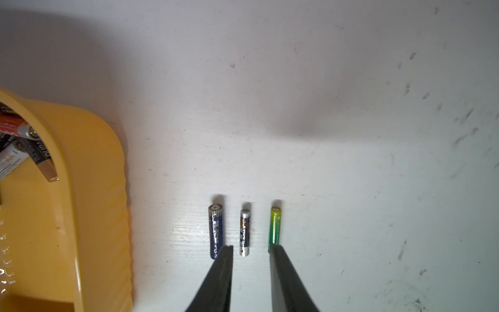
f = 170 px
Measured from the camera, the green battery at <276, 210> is 16.1 cm away.
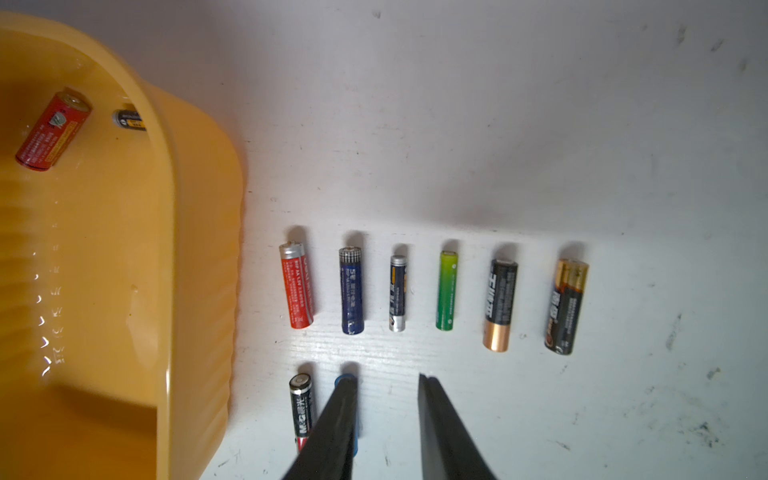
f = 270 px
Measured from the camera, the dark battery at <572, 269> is 14.3 cm away.
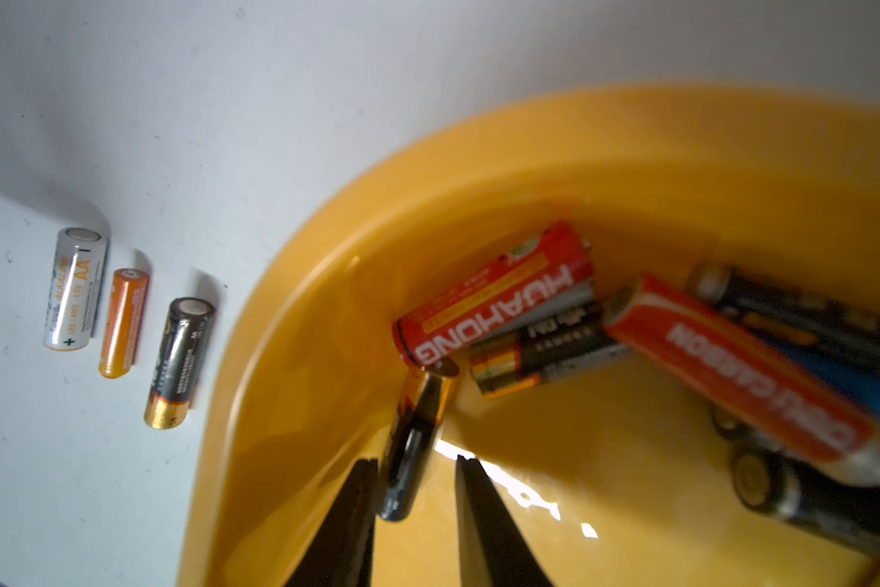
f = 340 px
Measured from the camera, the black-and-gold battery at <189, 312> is 12.1 cm away.
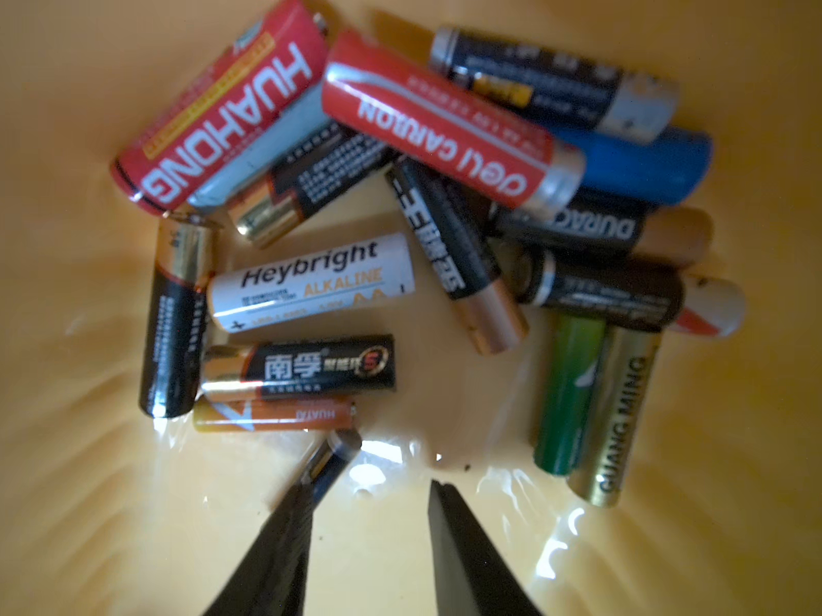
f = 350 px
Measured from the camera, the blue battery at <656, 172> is 6.8 cm away.
